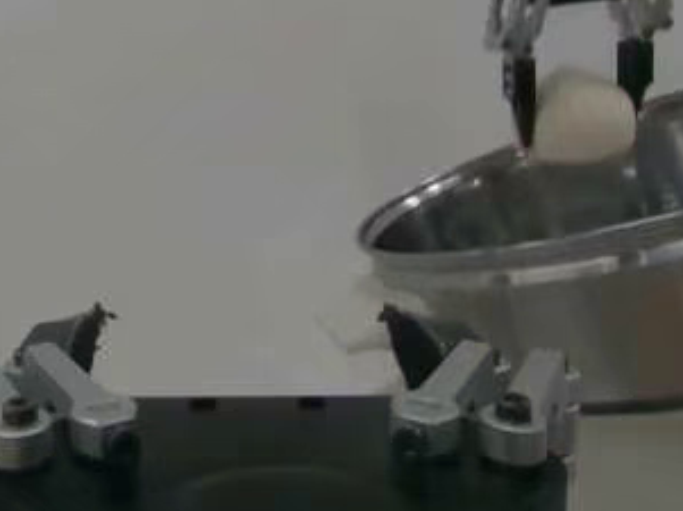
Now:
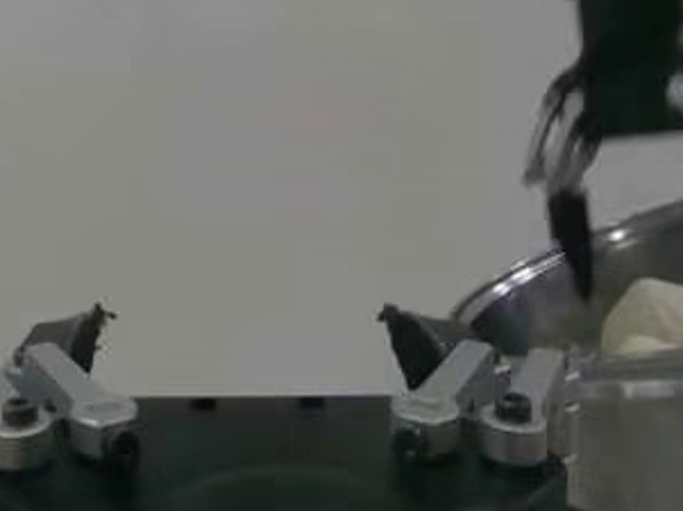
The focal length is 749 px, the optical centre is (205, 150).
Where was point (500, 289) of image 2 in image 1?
[411, 202]
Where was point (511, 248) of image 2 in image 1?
[428, 169]
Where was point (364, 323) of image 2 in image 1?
[288, 240]
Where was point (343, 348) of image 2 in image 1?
[268, 264]
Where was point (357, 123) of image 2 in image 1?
[285, 46]
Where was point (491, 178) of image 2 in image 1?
[412, 101]
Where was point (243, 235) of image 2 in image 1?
[173, 154]
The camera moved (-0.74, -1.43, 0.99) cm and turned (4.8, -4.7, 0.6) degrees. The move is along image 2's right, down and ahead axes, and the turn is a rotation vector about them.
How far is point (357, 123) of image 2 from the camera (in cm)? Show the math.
Same point in image 1: (285, 46)
Lens distortion: small
With the camera's turn undone = (285, 46) rotated by (-4.8, 4.7, -0.6) degrees = (346, 107)
Shift in y = 107 - 123 = -16 px
Pixels from centre = 107 - 150 = -43 px
Depth = (focal length * move down - pixels from centre * move ahead) / shift = (749 * (-1.43) - (-43) * 0.99) / (-16) = (-1071.07 - (-42.57)) / (-16) = -1028.5 / (-16) = 64.3 cm
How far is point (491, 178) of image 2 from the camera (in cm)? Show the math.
Same point in image 1: (412, 101)
Lens distortion: small
With the camera's turn undone = (412, 101) rotated by (-4.8, 4.7, -0.6) degrees = (479, 161)
Shift in y = 161 - 178 = -17 px
Pixels from centre = 161 - 150 = 11 px
Depth = (focal length * move down - pixels from centre * move ahead) / shift = (749 * (-1.43) - 11 * 0.99) / (-17) = (-1071.07 - 10.89) / (-17) = -1081.96 / (-17) = 63.6 cm
